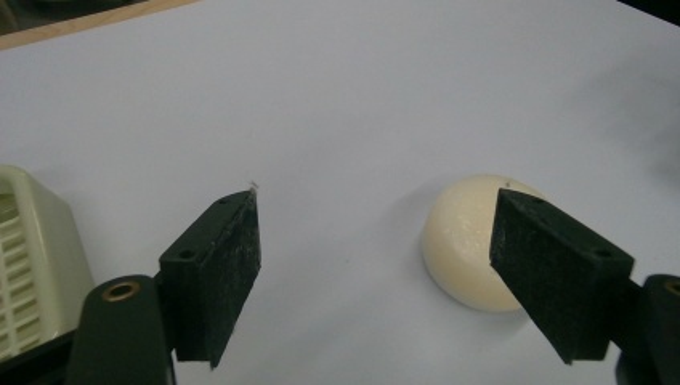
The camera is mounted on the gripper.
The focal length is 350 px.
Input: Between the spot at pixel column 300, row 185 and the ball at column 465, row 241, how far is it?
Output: 10.4 cm
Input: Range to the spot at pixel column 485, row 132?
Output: 24.7 cm
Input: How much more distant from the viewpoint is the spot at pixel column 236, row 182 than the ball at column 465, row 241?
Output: 6.0 cm
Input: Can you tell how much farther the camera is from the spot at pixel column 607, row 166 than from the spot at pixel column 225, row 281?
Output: 15.6 cm
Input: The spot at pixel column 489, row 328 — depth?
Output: 16.8 cm
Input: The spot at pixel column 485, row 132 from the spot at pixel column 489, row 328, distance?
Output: 13.8 cm
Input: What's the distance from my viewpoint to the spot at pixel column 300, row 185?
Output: 21.5 cm
